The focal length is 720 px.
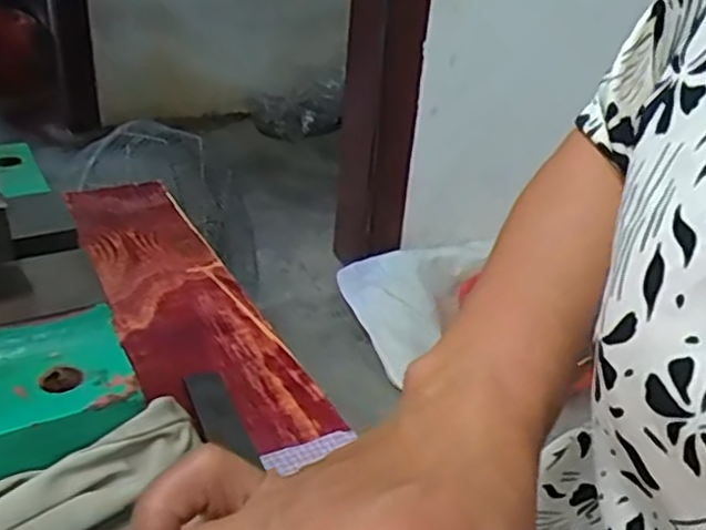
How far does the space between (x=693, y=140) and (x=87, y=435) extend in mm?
216

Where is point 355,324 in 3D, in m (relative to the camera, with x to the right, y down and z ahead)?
(0.005, 0.138, 1.683)

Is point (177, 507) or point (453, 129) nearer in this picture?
point (177, 507)

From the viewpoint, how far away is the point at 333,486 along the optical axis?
18.9 cm

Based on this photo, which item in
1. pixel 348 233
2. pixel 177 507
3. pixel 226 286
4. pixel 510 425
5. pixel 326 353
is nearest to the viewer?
pixel 177 507

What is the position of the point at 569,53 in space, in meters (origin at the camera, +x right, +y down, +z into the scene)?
(0.523, -0.511, 1.749)

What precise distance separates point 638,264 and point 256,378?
215 millimetres

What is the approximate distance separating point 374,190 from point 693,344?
1722 mm

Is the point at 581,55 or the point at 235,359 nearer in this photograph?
the point at 235,359

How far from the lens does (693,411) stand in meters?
0.16

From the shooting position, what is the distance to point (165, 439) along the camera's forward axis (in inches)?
10.57

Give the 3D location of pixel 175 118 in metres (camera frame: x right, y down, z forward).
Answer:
(-0.624, -0.517, 2.543)

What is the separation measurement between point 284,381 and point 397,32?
1.30 meters

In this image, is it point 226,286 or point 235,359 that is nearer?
point 235,359

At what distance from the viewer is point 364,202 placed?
1903 mm

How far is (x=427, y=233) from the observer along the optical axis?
176.5 centimetres

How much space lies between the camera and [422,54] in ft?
5.12

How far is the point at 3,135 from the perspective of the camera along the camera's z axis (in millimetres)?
2233

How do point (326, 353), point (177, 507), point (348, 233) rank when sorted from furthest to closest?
point (348, 233) > point (326, 353) > point (177, 507)

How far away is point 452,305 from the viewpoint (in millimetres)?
1717

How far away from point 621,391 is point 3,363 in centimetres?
21.1

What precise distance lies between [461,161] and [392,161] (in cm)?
17.0

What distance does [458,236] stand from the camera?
5.944 ft
